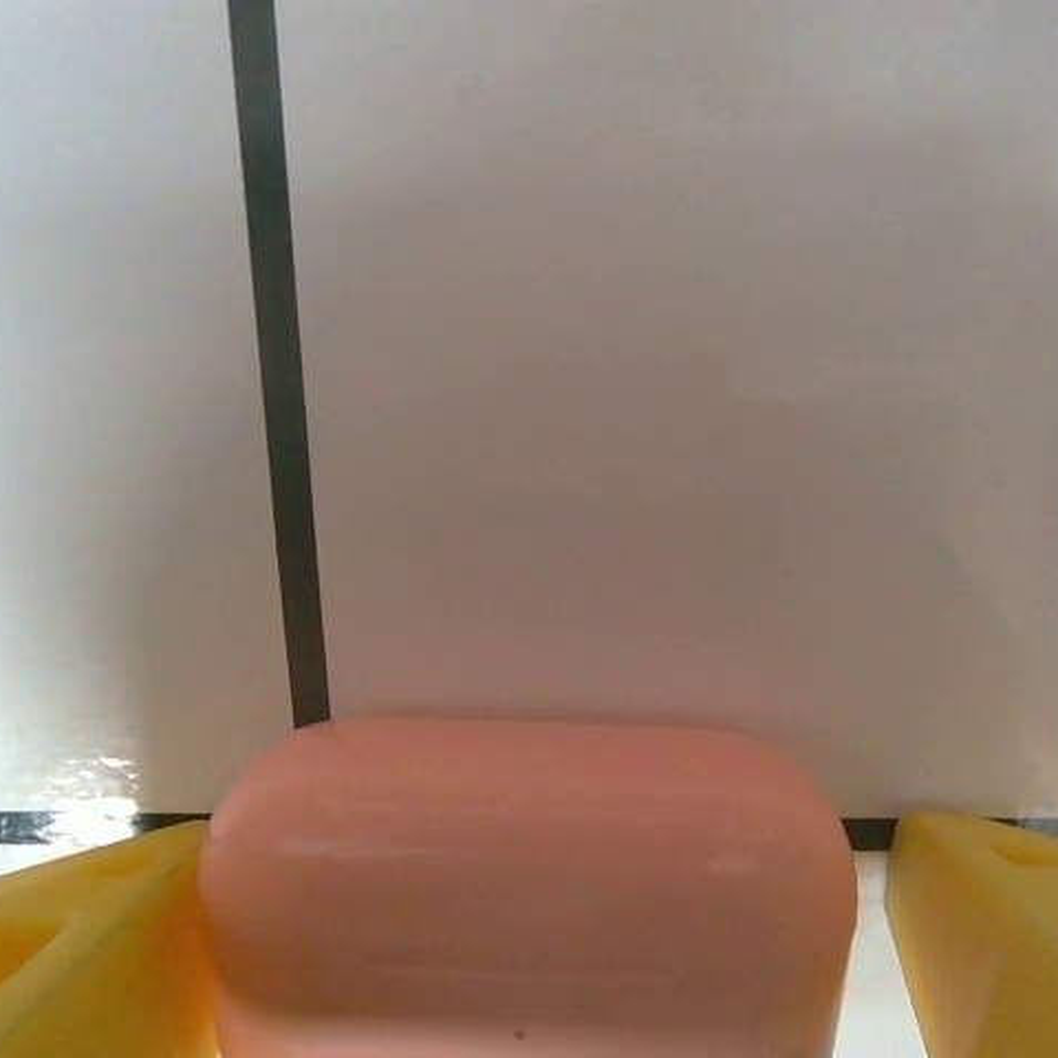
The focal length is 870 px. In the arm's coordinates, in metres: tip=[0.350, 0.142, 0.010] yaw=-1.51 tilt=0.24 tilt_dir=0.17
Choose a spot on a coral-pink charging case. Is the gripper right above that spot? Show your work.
Coral-pink charging case: at (527, 882)
Spot straight below the gripper: (567, 859)
Offset right in the picture ≈ -0.002 m
Offset up in the picture ≈ 0.011 m (measured parallel to the ground, though from here the point appears below the landing spot)
Picture right, in the arm's axes = (cos(yaw), sin(yaw)) = (cos(-1.51), sin(-1.51)) = (0.061, -0.998)
Picture up, in the arm's axes = (-sin(yaw), cos(yaw)) = (0.998, 0.061)
Move = offset right × picture right + offset up × picture up = -0.002 × (0.061, -0.998) + 0.011 × (0.998, 0.061) = (0.011, 0.003) m
Goal = tip + move = (0.350, 0.142) + (0.011, 0.003) = (0.361, 0.145) m
Length of the move = √(0.011² + 0.003²) = 0.011 m
Lined up (within 0.02 m)? 0.011 < 0.02, so yes
